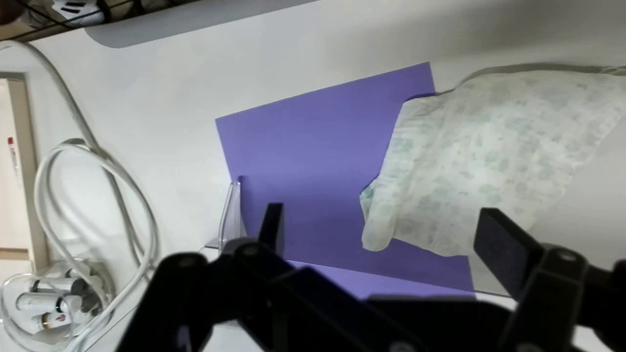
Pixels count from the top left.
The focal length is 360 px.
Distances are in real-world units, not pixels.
From the spot at pixel 607,165, how far is the spot at pixel 492,172?
Answer: Close to 12.2 cm.
What's the range from the camera to the spot at pixel 310,70?
Answer: Maybe 41.1 cm.
Find a purple sheet. Give the pixel, then the depth in cm.
Answer: 313,152, 42.8 cm
